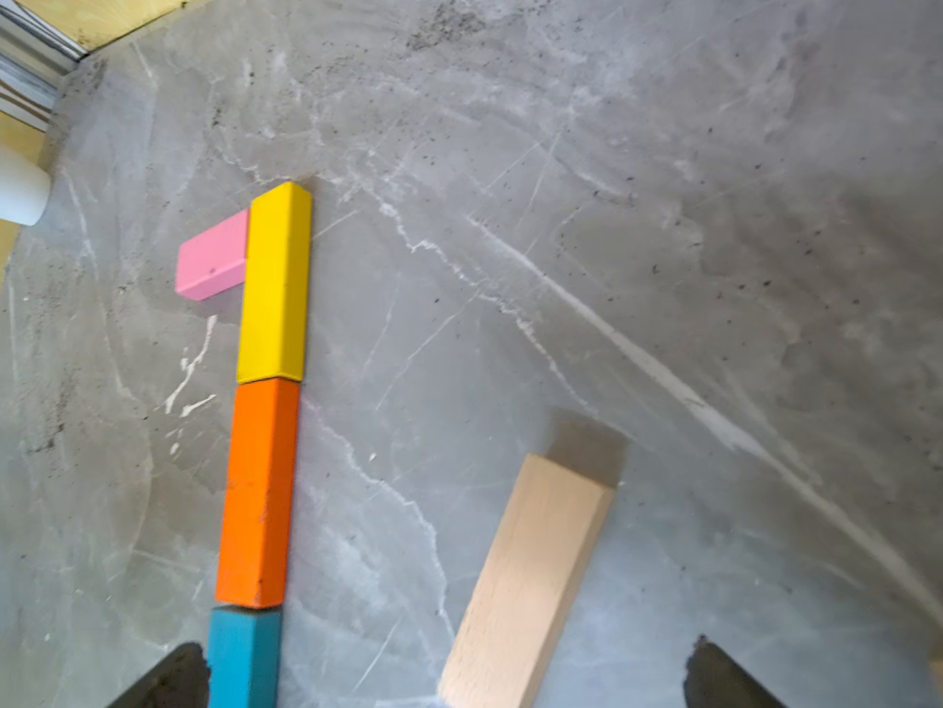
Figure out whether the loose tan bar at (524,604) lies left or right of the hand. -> Right.
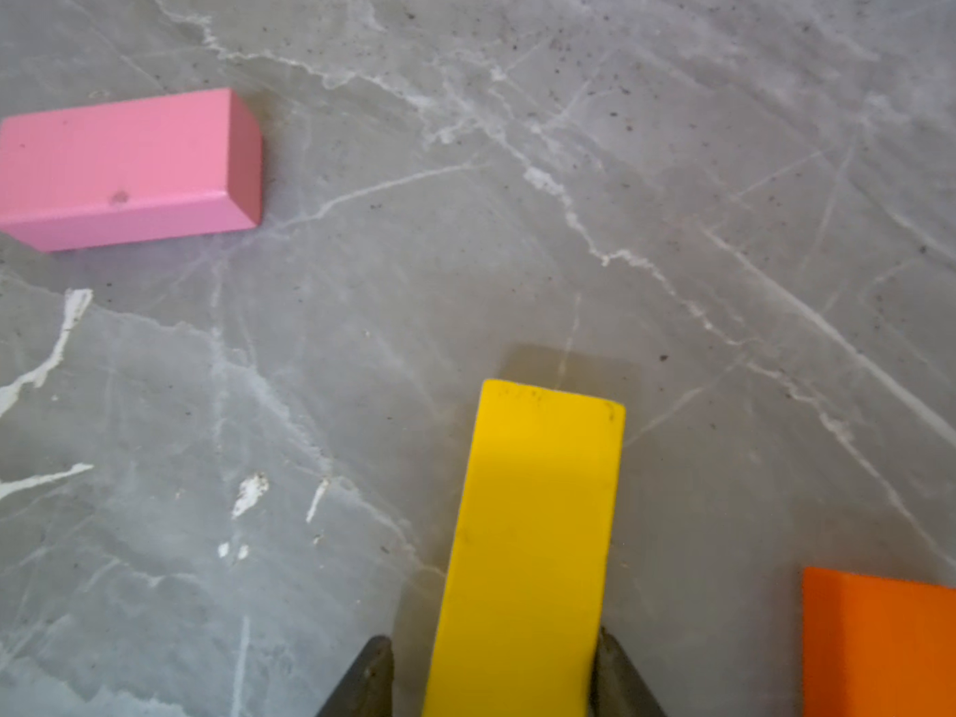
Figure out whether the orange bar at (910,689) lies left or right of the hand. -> Right.
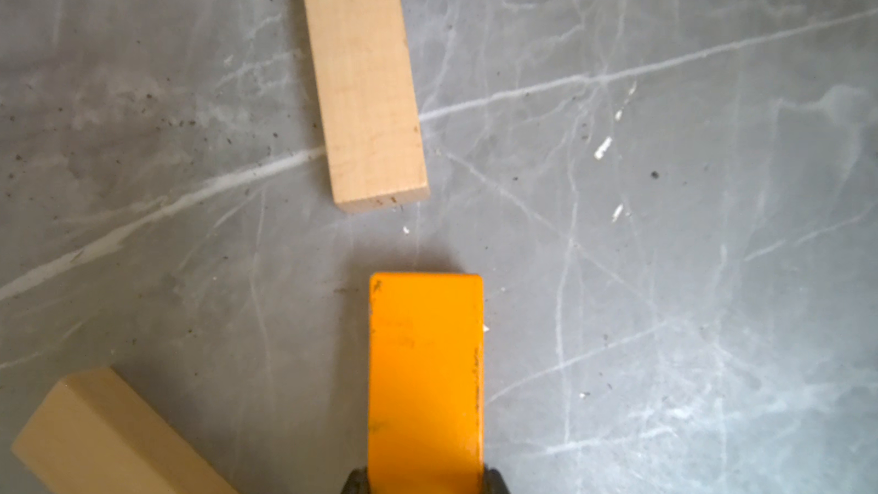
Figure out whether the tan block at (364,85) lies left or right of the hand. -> Left.
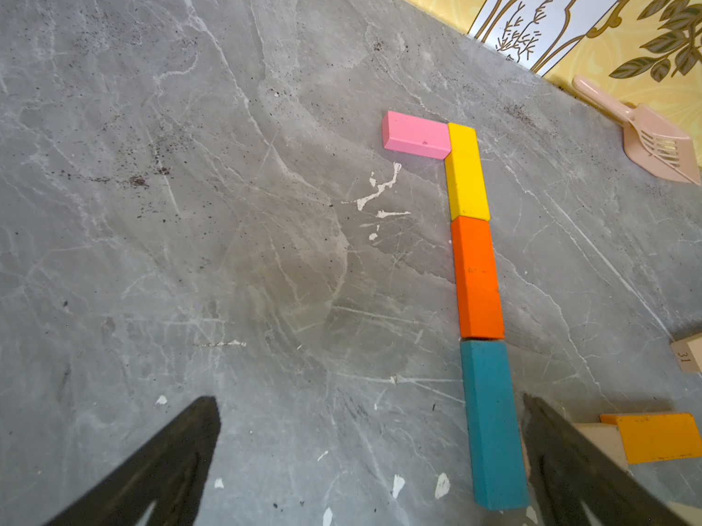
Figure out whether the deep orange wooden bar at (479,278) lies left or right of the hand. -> Right.
